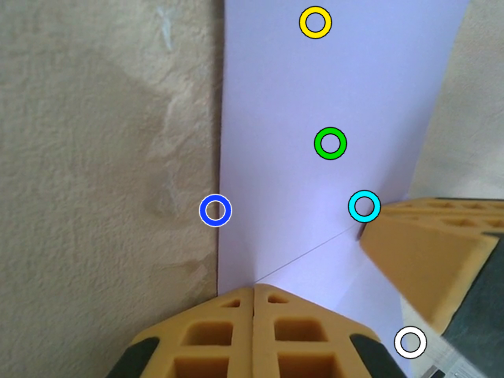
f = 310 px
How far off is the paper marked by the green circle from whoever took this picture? 8.9 cm.
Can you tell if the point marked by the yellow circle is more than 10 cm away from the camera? Nope.
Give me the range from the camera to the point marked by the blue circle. 7.2 cm.
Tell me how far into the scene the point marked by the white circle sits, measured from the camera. 26.9 cm.
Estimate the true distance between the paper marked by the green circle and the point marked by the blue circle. 4.0 cm.
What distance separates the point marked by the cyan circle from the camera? 11.6 cm.
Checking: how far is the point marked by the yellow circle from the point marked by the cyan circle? 7.2 cm.
